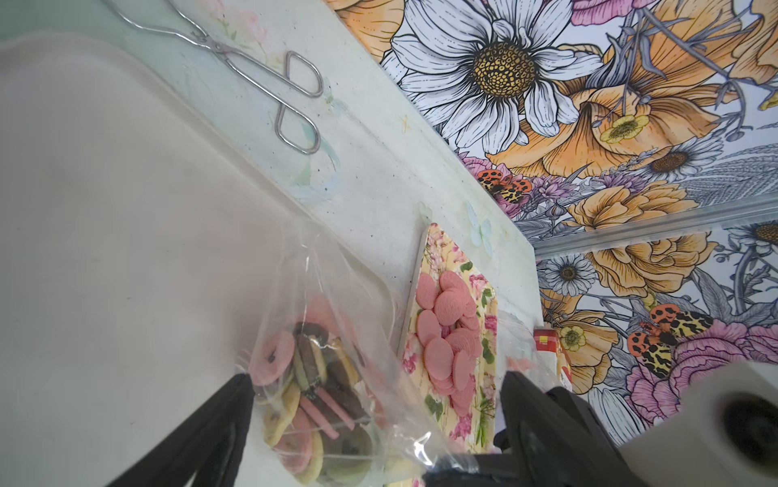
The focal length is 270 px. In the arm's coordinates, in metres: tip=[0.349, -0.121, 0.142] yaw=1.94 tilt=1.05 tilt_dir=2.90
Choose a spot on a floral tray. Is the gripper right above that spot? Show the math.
Floral tray: at (484, 379)
Going straight down, the gripper lands at: (240, 363)
Offset right in the image: about 0.359 m
Offset up in the image: about -0.046 m
Image right, in the arm's axes = (cos(yaw), sin(yaw)) = (cos(1.94), sin(1.94)) = (-0.361, 0.933)
Image up, in the arm's axes = (-sin(yaw), cos(yaw)) = (-0.933, -0.361)
Move = offset right * image right + offset up * image up = 0.359 * (-0.361, 0.933) + (-0.046) * (-0.933, -0.361) = (-0.087, 0.352) m
Goal = tip + move = (0.349, -0.121) + (-0.087, 0.352) = (0.262, 0.231) m
Distance to move = sqrt((-0.087)^2 + 0.352^2) = 0.363 m
Lined up (within 0.02 m)? 0.363 >= 0.02, so no
